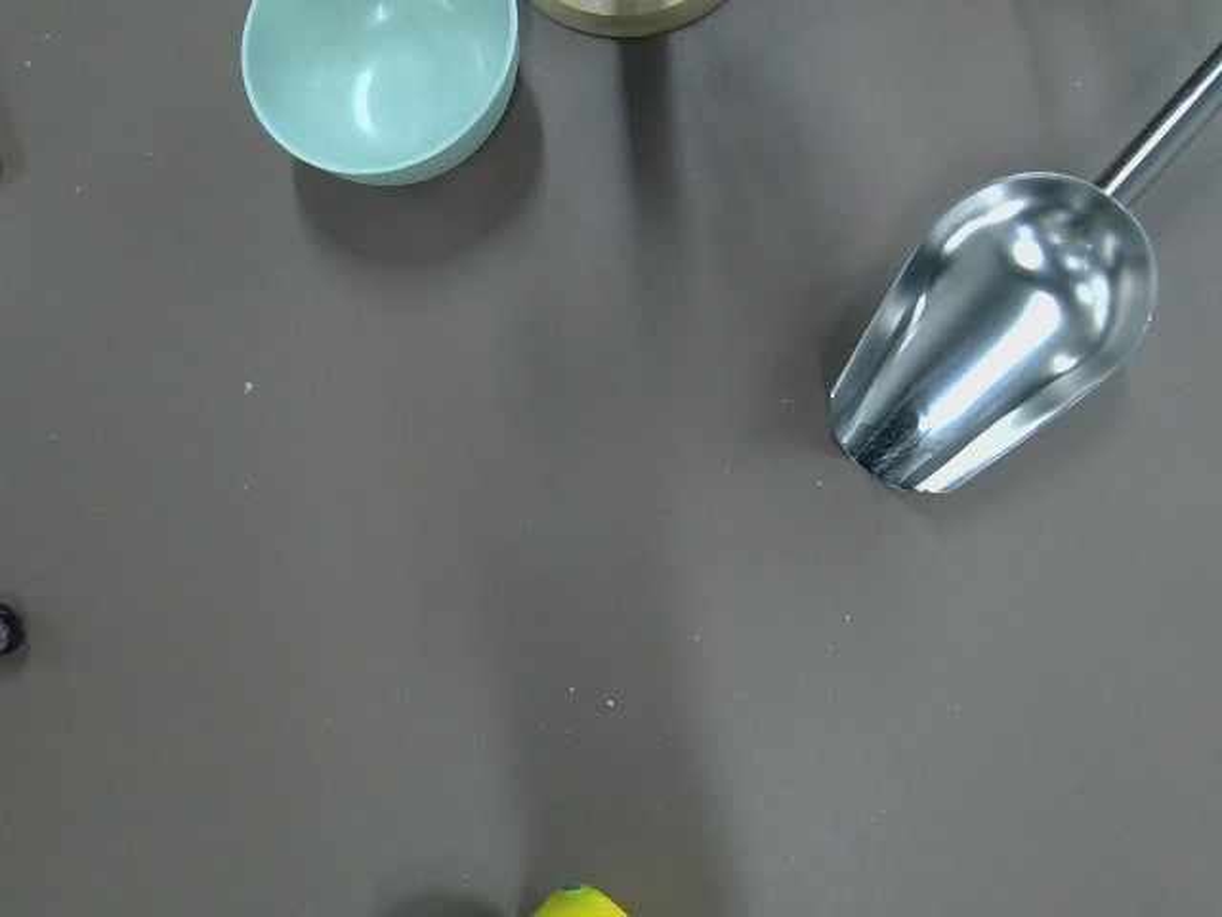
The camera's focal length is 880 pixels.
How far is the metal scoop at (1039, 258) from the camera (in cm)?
37.5
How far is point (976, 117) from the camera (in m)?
0.423
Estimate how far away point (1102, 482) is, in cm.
39.9
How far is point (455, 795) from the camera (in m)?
0.425
